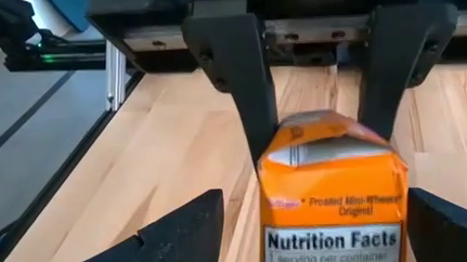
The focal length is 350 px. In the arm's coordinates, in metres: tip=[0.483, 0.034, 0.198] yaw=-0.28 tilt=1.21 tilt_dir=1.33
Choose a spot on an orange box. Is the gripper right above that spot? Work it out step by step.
Orange box: pixel (333, 170)
Going straight down, the gripper lands at: (318, 202)
Error right in the picture ≈ 0.004 m
Error up in the picture ≈ -0.007 m (measured parallel to the ground, though from here the point appears above the landing spot)
Picture right, in the arm's axes = (cos(yaw), sin(yaw)) = (cos(-0.28), sin(-0.28)) = (0.961, -0.276)
Picture up, in the arm's axes = (-sin(yaw), cos(yaw)) = (0.276, 0.961)
Move = error right × picture right + error up × picture up = 0.004 × (0.961, -0.276) + (-0.007) × (0.276, 0.961) = (0.002, -0.008) m
New position = tip + move = (0.483, 0.034) + (0.002, -0.008) = (0.485, 0.026) m
Length of the move = √(0.002² + (-0.008)²) = 0.008 m
Lined up (within 0.02 m)? 0.008 < 0.02, so yes
